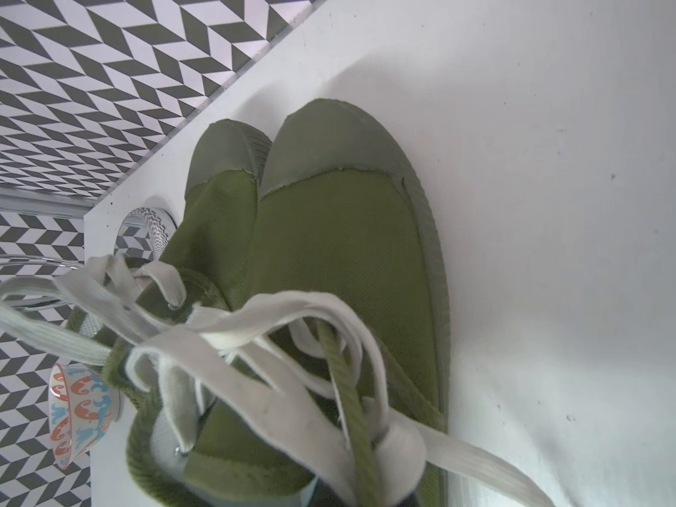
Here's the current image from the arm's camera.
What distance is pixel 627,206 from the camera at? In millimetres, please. 104
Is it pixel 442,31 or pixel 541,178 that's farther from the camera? pixel 442,31
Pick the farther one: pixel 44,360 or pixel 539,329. pixel 44,360
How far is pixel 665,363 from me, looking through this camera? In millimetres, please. 96
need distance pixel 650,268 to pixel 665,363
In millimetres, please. 31
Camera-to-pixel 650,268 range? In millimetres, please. 100
